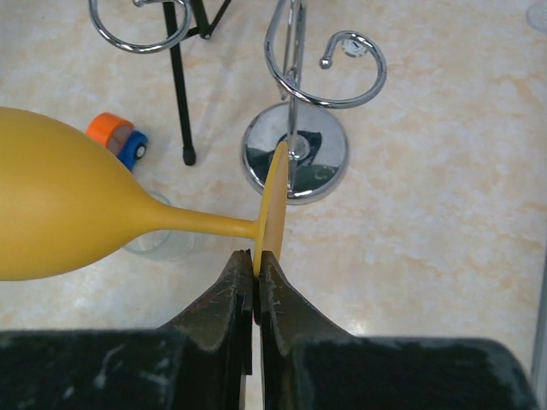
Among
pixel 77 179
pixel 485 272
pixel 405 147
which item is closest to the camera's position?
pixel 77 179

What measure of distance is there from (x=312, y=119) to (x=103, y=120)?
27.0 centimetres

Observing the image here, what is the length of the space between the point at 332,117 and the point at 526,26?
33.5cm

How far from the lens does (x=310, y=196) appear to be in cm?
48.5

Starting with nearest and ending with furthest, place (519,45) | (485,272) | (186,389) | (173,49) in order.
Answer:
(186,389) < (173,49) < (485,272) < (519,45)

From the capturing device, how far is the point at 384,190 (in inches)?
19.57

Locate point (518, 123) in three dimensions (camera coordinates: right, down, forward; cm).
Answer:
(34.0, -11.3, 51.6)

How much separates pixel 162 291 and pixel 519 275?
45.0cm

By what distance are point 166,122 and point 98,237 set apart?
42.0 centimetres

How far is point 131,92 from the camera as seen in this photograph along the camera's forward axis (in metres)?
0.551

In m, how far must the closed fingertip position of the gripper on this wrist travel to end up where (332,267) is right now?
0.340

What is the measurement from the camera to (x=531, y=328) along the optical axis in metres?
0.446

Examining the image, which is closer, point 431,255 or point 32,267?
point 32,267

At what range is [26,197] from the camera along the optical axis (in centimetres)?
13.3

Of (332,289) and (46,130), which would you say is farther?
(332,289)

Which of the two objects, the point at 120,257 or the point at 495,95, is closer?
the point at 120,257

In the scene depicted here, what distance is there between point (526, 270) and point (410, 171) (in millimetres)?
187

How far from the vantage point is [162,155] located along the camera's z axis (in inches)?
20.57

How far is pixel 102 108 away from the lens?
1.792 ft

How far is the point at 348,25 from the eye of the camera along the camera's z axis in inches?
22.39

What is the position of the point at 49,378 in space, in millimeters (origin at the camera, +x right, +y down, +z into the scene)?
(-19, 15, 31)

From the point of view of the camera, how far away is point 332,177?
487 millimetres

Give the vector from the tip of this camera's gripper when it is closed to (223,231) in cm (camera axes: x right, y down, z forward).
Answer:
(-1.3, -1.0, 0.5)

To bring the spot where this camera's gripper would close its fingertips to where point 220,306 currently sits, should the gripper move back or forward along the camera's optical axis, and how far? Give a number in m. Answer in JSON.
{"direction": "back", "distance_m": 0.060}

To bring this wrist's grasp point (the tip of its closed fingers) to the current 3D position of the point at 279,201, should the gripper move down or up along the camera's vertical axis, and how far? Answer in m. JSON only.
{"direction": "up", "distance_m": 0.023}

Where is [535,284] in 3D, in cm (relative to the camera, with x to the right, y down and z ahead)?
(32.4, 9.8, 45.9)

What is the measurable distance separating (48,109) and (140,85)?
0.476 ft
